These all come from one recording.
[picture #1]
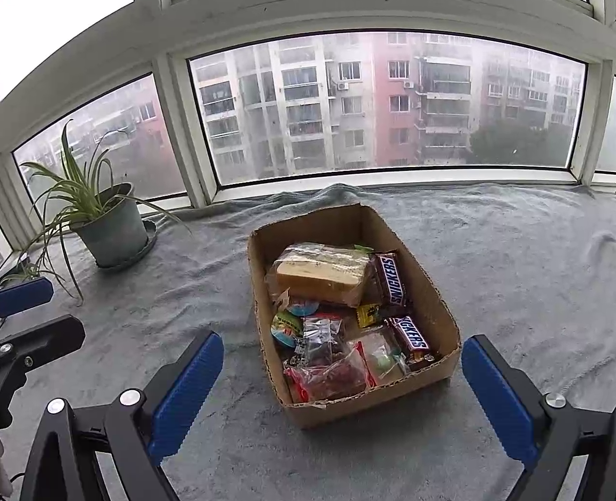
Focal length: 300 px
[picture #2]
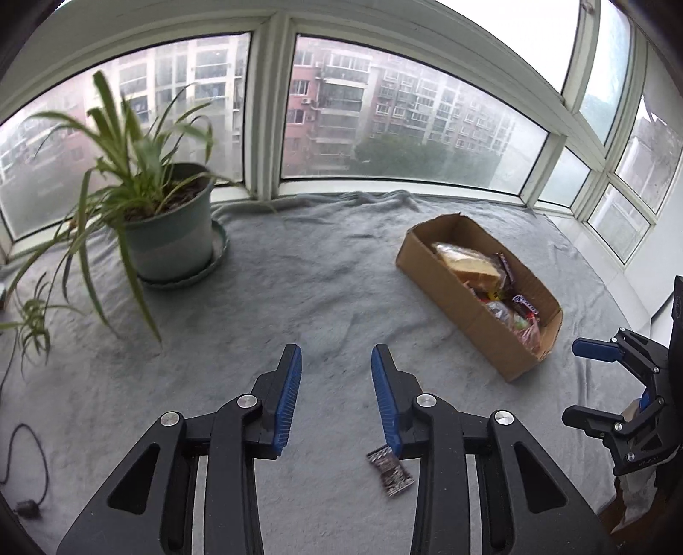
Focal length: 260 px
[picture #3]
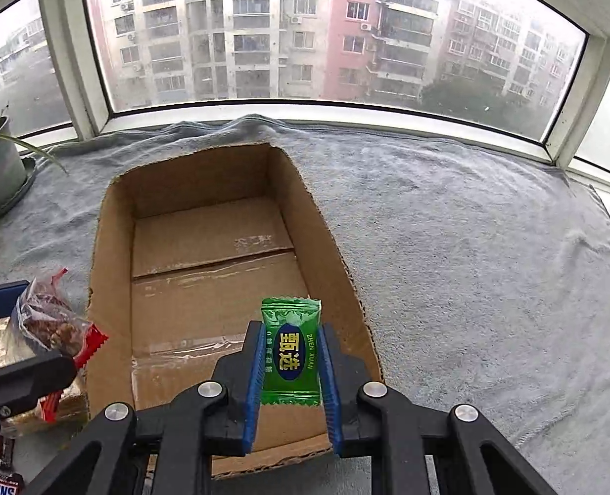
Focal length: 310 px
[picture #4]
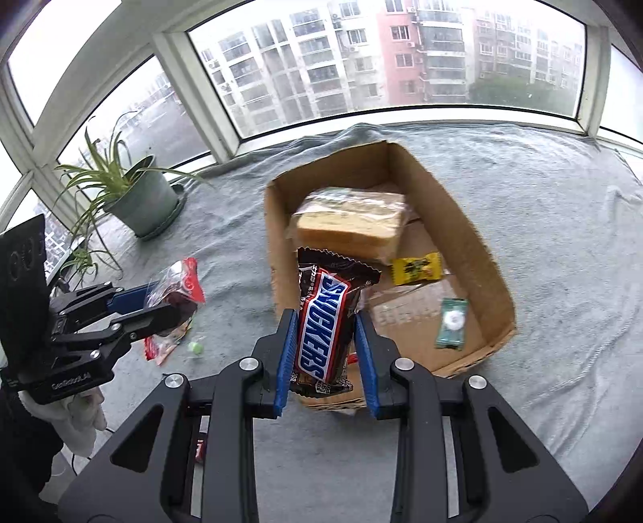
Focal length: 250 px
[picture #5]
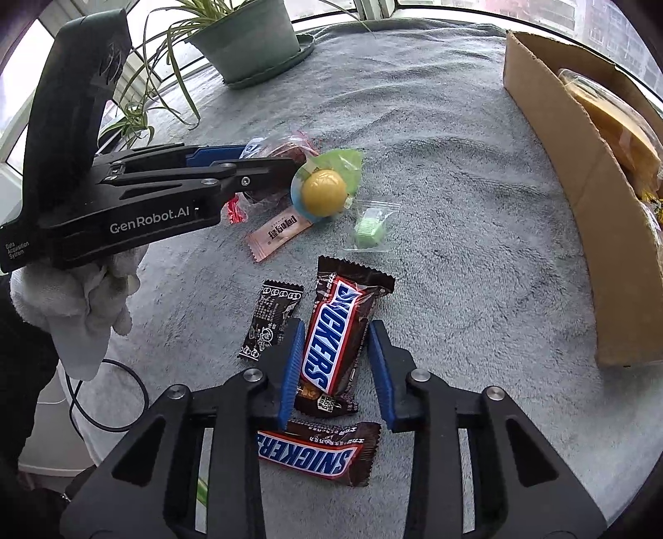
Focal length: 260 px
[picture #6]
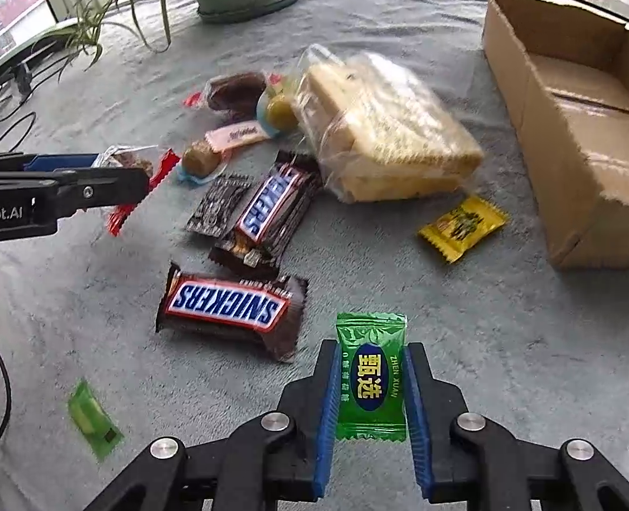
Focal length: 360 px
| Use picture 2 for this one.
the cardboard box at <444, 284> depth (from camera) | 318 millimeters |
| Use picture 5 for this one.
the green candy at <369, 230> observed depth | 133 millimeters |
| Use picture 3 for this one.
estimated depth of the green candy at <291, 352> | 115 millimeters |
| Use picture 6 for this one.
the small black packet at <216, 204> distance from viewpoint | 212 millimeters |
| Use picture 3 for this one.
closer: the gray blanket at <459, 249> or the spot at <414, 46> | the gray blanket at <459, 249> |
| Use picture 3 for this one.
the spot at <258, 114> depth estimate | 414 millimeters |
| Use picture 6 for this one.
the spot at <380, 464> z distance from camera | 136 millimeters |
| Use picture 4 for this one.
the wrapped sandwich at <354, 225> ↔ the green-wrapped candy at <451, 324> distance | 126 millimeters |
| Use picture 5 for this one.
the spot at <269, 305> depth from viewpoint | 139 millimeters |
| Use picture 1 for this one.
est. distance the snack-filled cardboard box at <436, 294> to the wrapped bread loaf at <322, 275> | 125 millimeters |
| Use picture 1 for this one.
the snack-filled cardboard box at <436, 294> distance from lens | 271 millimeters |
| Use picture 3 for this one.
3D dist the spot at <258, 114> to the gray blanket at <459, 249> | 325 millimeters |
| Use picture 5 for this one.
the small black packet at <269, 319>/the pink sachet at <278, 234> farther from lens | the pink sachet |
